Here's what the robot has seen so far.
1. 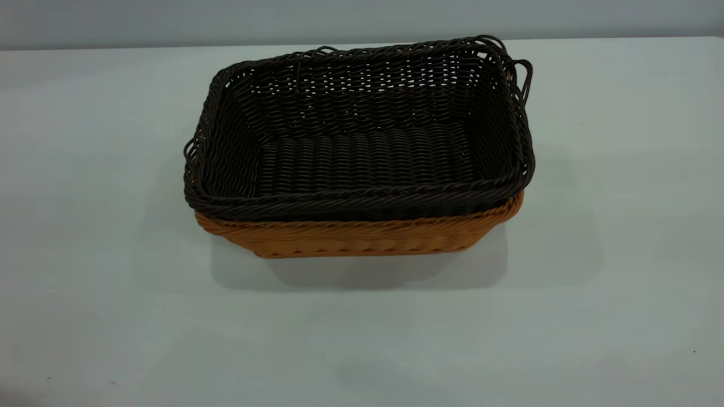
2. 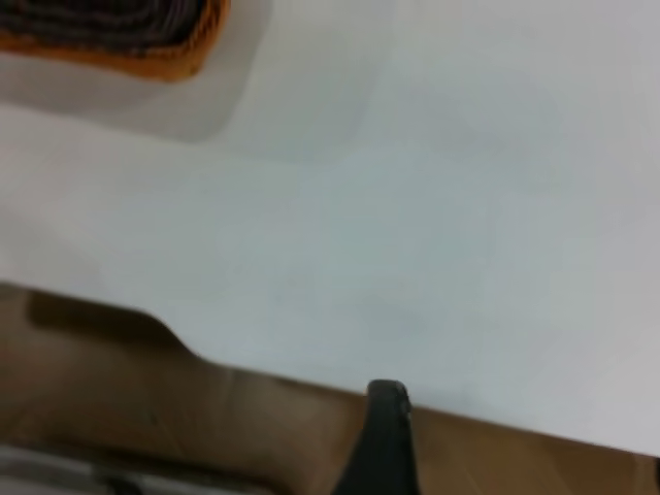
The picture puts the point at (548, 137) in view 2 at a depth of 464 mm.
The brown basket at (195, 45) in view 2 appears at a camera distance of 396 mm.
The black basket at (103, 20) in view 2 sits 343 mm from the camera.
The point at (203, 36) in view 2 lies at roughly 398 mm from the camera.
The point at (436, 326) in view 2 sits 444 mm from the camera.
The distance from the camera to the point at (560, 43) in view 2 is 475 mm.
